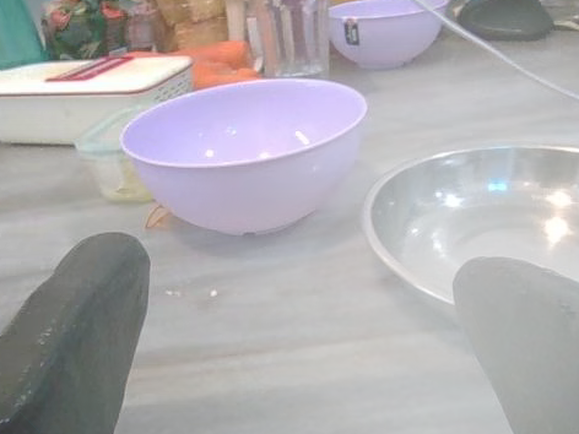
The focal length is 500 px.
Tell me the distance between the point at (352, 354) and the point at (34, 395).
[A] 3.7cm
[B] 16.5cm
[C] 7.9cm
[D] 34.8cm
B
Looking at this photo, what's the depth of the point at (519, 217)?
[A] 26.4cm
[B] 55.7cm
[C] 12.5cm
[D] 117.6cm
A
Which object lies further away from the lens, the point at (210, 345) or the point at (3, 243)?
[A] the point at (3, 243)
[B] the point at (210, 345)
A
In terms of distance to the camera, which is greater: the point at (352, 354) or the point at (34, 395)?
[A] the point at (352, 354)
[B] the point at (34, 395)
A
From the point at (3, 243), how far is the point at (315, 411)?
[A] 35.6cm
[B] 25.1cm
B
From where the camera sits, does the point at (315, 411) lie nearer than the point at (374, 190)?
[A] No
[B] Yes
B
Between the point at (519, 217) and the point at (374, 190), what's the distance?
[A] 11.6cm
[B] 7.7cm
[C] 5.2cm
B
